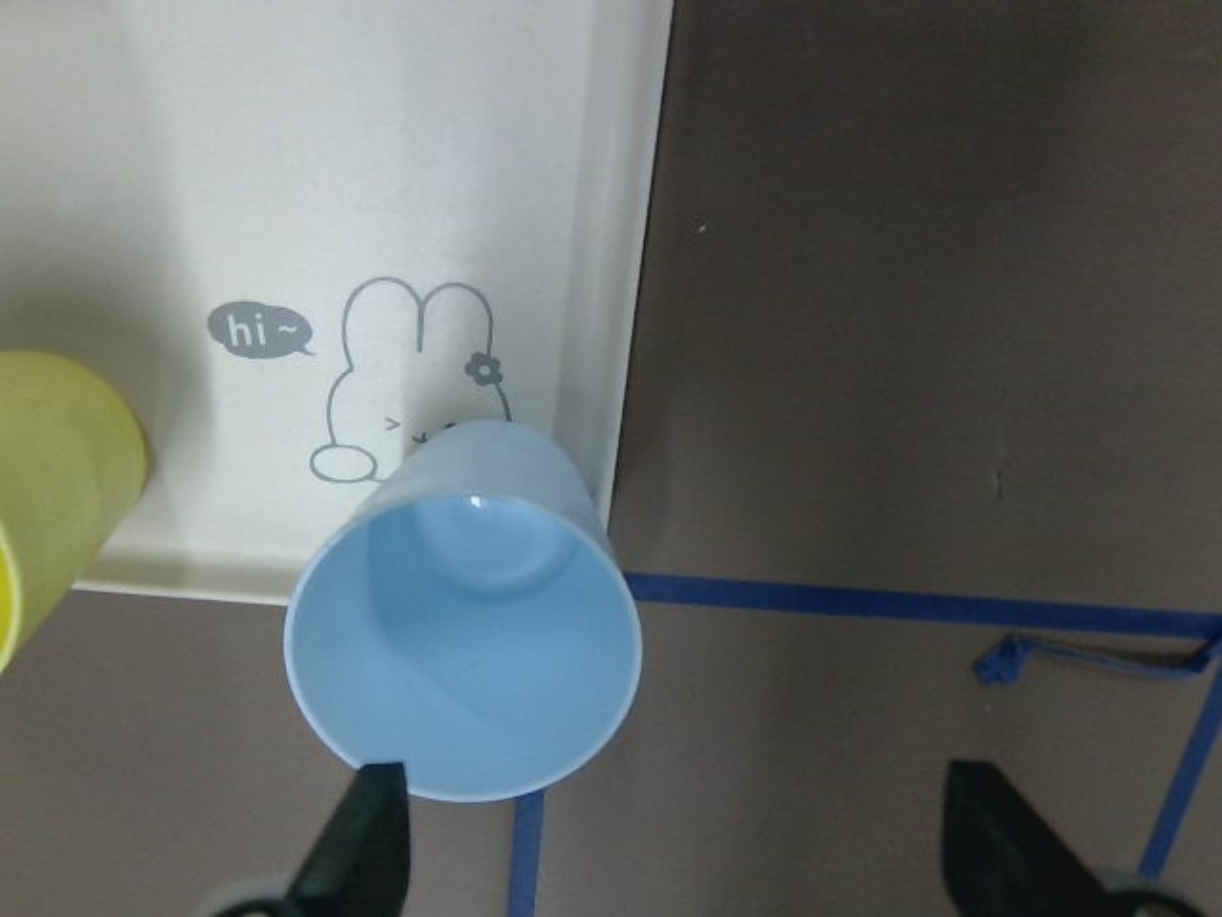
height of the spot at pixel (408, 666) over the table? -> It's 2.0 inches up.
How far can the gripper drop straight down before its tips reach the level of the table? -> I'd estimate 4.7 inches.
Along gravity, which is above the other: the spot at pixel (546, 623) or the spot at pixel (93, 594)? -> It's the spot at pixel (546, 623).
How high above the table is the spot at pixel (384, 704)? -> Its height is 2.6 inches.
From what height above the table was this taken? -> The camera is at 9.9 inches.
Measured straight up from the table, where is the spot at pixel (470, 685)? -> Its height is 2.0 inches.
